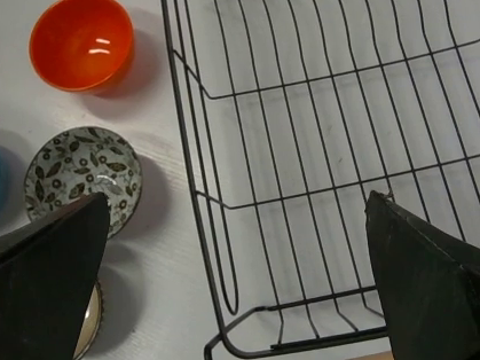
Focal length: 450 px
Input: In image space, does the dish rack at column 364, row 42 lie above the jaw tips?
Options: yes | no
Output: yes
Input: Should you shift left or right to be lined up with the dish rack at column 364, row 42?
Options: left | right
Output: right
